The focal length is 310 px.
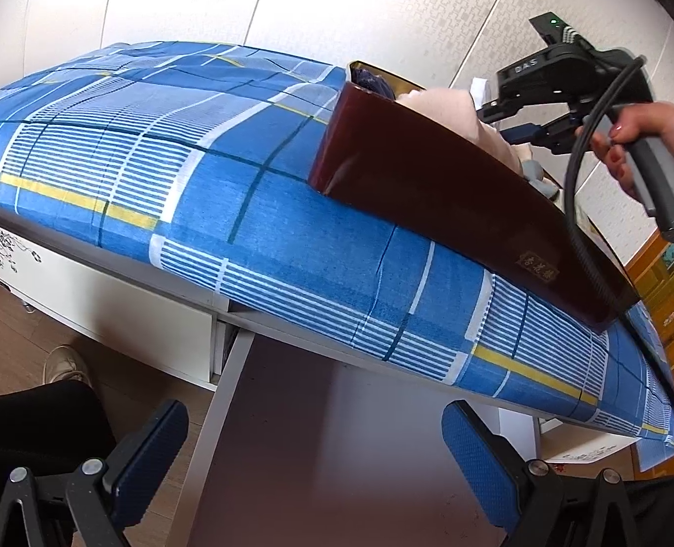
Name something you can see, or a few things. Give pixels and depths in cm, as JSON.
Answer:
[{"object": "blue checked cloth", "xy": [167, 163], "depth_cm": 14.5}, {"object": "table", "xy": [237, 362], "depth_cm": 28.1}, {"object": "box", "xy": [441, 188], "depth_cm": 13.8}]

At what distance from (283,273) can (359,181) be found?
59 millimetres

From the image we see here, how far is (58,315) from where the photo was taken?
0.32 metres

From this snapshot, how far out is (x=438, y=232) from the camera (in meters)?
0.16

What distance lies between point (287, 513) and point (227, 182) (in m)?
0.33

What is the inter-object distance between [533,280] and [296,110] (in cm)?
22.5

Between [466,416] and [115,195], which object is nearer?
[466,416]

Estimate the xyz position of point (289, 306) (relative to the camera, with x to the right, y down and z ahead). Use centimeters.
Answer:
(-2.4, 1.7, 15.5)

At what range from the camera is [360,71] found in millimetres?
213

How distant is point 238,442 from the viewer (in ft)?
0.96

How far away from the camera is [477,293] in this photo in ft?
0.55

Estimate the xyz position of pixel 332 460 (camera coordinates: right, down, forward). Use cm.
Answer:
(-0.2, 22.2, 31.5)

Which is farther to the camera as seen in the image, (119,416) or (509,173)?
(119,416)

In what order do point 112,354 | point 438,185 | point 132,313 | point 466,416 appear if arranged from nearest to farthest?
point 466,416 < point 438,185 < point 132,313 < point 112,354

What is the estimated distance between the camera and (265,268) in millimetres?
151

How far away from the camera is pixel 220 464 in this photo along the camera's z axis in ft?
0.87

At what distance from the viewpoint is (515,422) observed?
401 millimetres

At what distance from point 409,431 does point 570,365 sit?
0.876ft
